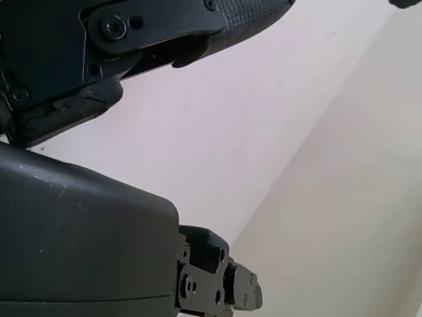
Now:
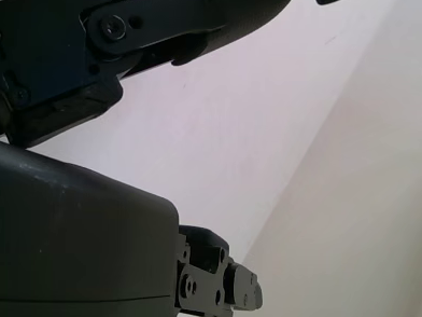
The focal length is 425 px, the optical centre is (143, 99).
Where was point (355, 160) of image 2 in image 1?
[350, 158]
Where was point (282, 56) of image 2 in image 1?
[279, 47]
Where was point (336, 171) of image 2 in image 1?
[330, 168]
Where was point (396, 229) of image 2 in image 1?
[385, 228]
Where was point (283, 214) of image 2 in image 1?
[275, 206]
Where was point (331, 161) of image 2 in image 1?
[325, 158]
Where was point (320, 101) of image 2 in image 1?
[317, 97]
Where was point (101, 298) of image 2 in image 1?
on the gripper
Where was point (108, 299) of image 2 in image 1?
on the gripper
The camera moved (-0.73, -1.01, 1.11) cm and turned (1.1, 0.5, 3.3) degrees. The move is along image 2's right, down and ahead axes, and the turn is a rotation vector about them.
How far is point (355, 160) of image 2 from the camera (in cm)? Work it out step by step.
In image 1: (350, 158)
Lens distortion: small
Without the rotation = (350, 158) rotated by (-1.1, -0.5, -3.3) degrees = (349, 154)
Disparity in x = 349 - 355 = -6 px, too small to triangulate
Depth by eye ~ 86.0 cm
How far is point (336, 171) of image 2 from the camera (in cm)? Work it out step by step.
In image 1: (330, 168)
Lens distortion: small
Without the rotation = (330, 168) rotated by (-1.1, -0.5, -3.3) degrees = (330, 165)
Disparity in x = 330 - 336 = -6 px, too small to triangulate
Depth by eye ~ 85.2 cm
